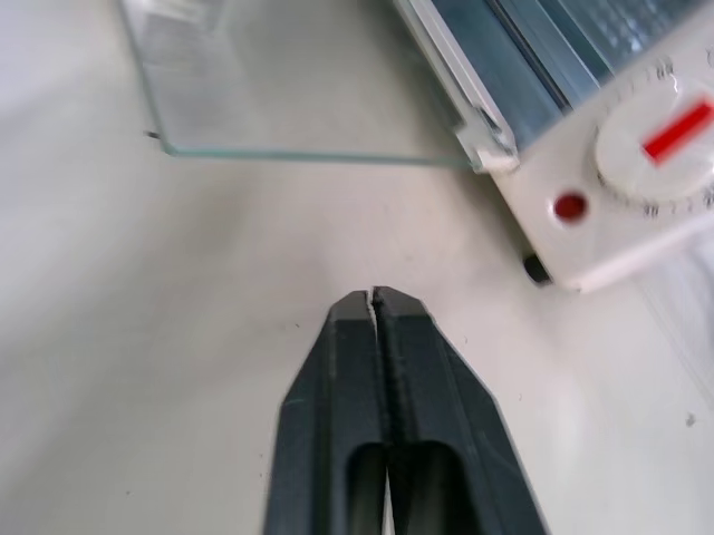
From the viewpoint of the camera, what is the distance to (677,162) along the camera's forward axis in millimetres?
152

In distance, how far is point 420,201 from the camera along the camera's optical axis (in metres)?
0.210

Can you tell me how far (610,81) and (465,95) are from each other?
0.182ft

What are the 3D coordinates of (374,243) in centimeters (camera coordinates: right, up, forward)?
(1.0, 1.0, 18.2)

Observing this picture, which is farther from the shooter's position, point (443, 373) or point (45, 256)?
point (45, 256)

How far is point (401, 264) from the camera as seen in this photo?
184 millimetres

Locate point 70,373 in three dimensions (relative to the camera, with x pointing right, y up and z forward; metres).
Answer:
(-0.069, -0.026, 0.108)

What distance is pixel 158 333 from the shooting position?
12.1 centimetres

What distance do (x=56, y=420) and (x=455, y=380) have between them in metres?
0.093

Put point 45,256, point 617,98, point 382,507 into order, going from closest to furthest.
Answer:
point 382,507, point 45,256, point 617,98

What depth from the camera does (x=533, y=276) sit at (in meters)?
0.215

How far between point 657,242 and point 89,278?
0.631 ft

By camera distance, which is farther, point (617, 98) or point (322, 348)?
point (617, 98)

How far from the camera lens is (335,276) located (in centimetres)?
16.2

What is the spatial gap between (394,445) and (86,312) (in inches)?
3.74

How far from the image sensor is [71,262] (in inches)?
4.75

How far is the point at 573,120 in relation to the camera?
179 mm

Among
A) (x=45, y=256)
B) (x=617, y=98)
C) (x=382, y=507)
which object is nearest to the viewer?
(x=382, y=507)

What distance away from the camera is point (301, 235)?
0.539 ft

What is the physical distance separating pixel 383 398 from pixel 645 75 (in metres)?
0.173

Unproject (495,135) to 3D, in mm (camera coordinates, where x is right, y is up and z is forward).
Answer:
(62, 56, 187)

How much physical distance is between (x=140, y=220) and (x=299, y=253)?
5.3 cm

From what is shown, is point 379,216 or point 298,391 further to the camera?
point 379,216
